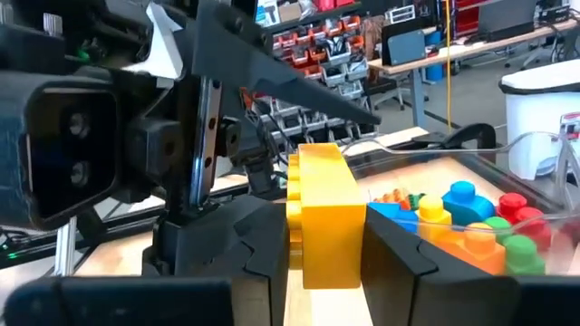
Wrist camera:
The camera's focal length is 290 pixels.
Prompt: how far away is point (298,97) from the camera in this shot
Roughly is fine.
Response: 5 in

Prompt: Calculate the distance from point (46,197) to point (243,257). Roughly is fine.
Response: 3 in

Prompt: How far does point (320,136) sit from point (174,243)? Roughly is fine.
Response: 81 in

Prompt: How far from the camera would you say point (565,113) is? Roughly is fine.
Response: 61 in

